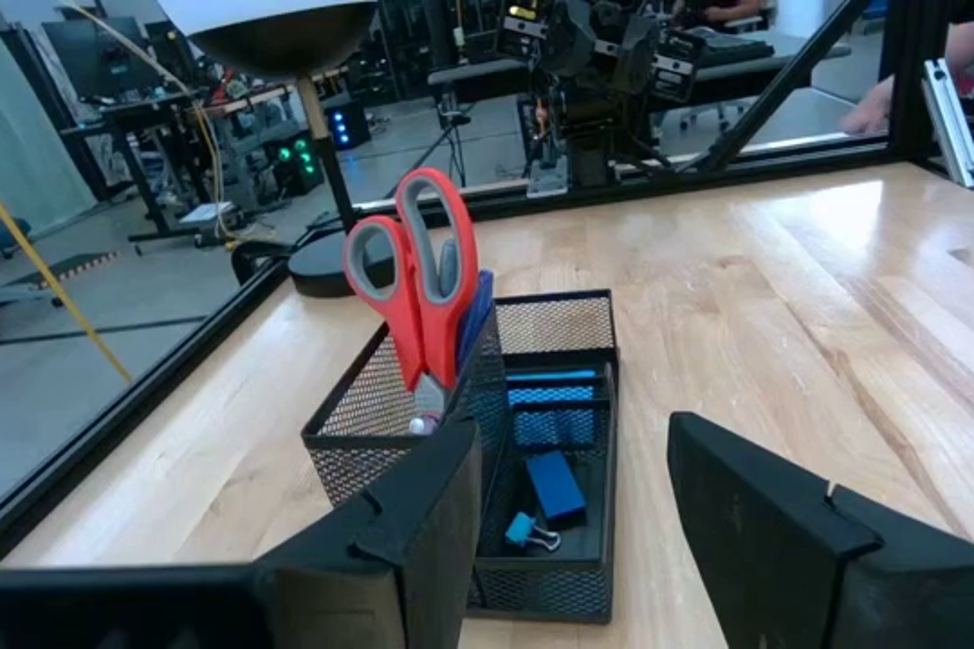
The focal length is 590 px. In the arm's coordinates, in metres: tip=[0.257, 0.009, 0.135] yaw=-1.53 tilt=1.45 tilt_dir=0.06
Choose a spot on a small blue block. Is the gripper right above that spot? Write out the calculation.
Small blue block: pixel (552, 487)
Spot straight below the gripper: below the picture
Error right in the picture ≈ -0.016 m
Error up in the picture ≈ 0.145 m
Picture right, in the arm's axes = (cos(yaw), sin(yaw)) = (cos(-1.53), sin(-1.53)) = (0.041, -0.999)
Picture up, in the arm's axes = (-sin(yaw), cos(yaw)) = (0.999, 0.041)
Move = error right × picture right + error up × picture up = -0.016 × (0.041, -0.999) + 0.145 × (0.999, 0.041) = (0.144, 0.022) m
New position = tip + move = (0.257, 0.009) + (0.144, 0.022) = (0.401, 0.031) m
Distance to move = √(0.144² + 0.022²) = 0.146 m
Lined up (within 0.02 m)? 0.146 ≥ 0.02, so no
